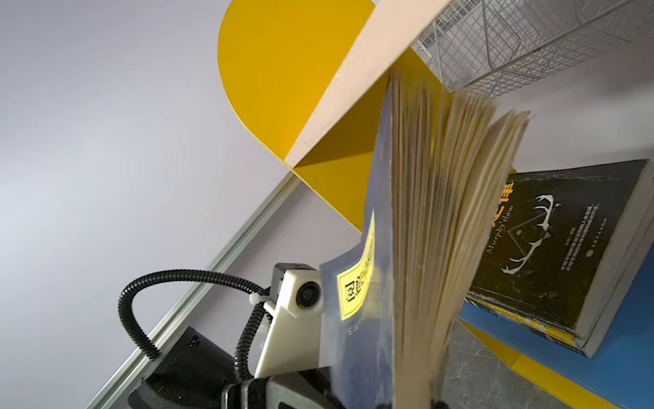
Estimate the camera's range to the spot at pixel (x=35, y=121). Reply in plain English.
Estimated at 71.6 cm.
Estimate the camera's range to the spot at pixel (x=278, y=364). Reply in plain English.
Estimated at 29.0 cm.
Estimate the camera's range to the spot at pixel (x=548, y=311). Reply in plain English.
Estimated at 26.2 cm.
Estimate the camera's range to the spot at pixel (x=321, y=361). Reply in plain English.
Estimated at 29.4 cm.
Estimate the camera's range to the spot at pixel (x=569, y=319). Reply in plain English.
Estimated at 24.2 cm.
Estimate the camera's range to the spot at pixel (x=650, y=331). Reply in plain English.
Estimated at 22.0 cm.
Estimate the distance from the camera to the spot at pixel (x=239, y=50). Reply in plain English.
It's roughly 40.0 cm from the lens.
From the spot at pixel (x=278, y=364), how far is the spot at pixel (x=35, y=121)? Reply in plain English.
The distance is about 64.2 cm.
